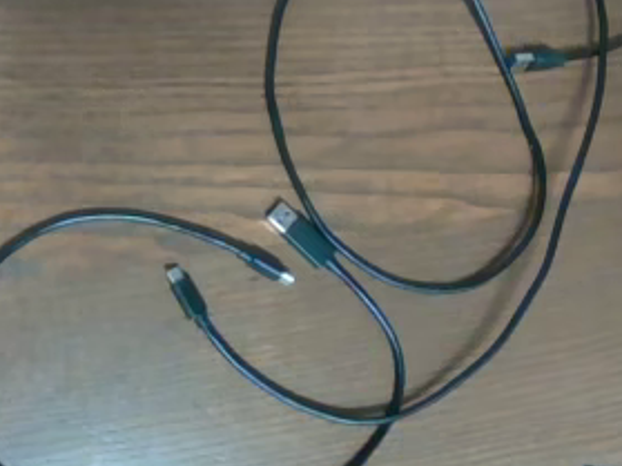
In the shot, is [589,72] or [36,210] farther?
[589,72]

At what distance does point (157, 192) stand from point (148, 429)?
11.9cm

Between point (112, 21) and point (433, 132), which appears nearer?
point (112, 21)

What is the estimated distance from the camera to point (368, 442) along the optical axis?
389 mm

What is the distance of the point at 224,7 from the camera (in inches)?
15.52

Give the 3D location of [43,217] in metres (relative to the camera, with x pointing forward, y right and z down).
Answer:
(0.347, -0.133, -0.008)

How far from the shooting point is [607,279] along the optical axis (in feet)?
1.493

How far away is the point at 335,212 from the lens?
401 millimetres

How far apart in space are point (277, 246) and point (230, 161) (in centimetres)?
5.1

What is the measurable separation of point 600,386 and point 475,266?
106 mm

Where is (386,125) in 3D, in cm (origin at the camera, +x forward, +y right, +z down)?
(41.8, 4.1, -6.0)

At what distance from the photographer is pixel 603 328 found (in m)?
0.449

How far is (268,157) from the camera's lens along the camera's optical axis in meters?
0.392

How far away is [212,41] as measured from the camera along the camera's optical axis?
1.278 ft

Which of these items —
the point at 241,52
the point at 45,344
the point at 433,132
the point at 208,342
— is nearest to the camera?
the point at 45,344

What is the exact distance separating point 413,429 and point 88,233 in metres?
0.203

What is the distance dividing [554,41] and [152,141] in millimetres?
258

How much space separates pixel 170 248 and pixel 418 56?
0.184 meters

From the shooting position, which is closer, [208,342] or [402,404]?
[208,342]

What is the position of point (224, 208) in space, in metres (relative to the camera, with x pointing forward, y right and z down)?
(0.379, -0.047, -0.013)

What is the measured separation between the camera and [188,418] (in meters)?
0.359

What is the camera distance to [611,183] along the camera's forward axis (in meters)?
0.465

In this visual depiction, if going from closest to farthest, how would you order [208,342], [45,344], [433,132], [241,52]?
1. [45,344]
2. [208,342]
3. [241,52]
4. [433,132]
